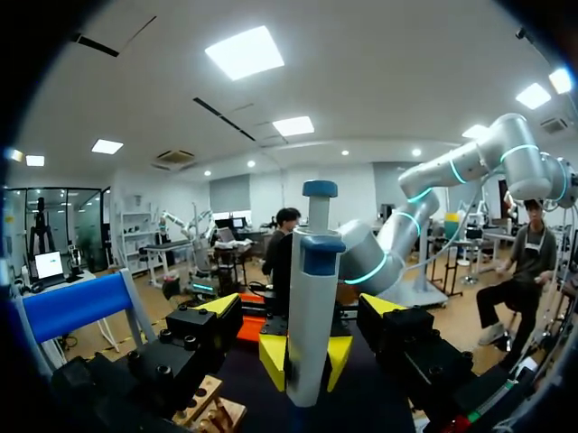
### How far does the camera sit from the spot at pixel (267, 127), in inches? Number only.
114.4

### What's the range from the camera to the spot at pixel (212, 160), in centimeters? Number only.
399.5

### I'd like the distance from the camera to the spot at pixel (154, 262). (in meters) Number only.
3.689

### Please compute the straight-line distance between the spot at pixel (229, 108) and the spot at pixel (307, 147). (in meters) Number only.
1.974

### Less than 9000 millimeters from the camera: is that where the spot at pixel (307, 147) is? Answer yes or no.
Yes.

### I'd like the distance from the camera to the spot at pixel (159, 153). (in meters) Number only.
2.967

